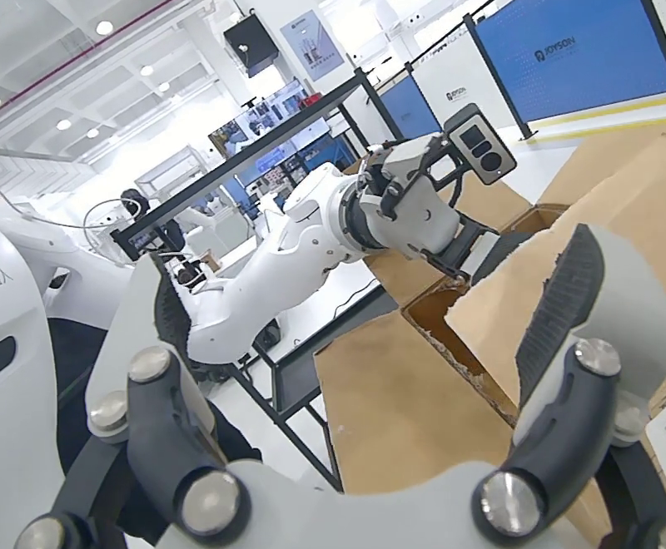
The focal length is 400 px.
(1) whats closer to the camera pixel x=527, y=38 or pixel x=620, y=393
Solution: Pixel x=620, y=393
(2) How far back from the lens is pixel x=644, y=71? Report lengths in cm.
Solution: 195.5 cm
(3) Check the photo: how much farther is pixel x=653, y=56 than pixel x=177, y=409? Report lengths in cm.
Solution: 177.3 cm
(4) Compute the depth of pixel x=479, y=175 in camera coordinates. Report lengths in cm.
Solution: 33.4 cm
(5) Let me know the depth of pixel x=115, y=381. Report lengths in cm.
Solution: 9.4 cm
